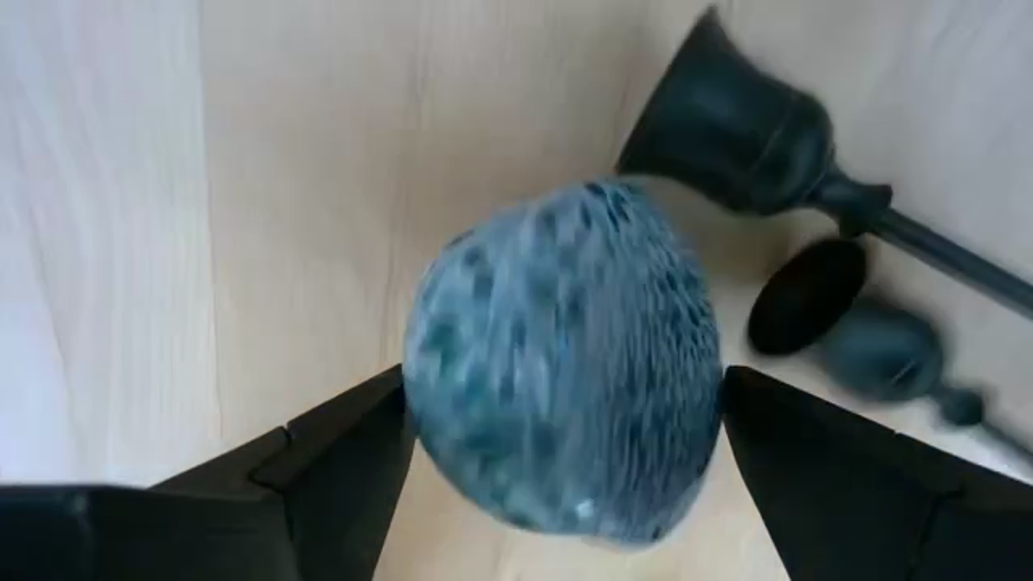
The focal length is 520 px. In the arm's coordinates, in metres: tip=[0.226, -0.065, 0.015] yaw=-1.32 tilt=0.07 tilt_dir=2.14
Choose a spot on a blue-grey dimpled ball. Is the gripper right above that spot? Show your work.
Blue-grey dimpled ball: at (556, 363)
Where the gripper would land: (569, 386)
Gap right in the picture ≈ -0.003 m
Gap up in the picture ≈ 0.019 m
Picture right, in the arm's axes = (cos(yaw), sin(yaw)) = (cos(-1.32), sin(-1.32)) = (0.248, -0.969)
Picture up, in the arm's axes = (-sin(yaw), cos(yaw)) = (0.969, 0.248)
Move = gap right * picture right + gap up * picture up = -0.003 * (0.248, -0.969) + 0.019 * (0.969, 0.248) = (0.018, 0.008) m
Target = tip + move = (0.226, -0.065) + (0.018, 0.008) = (0.244, -0.057) m
Distance to move = sqrt(0.018^2 + 0.008^2) = 0.01970 m
Lined up (within 0.02 m)? 0.01970 < 0.02, so yes
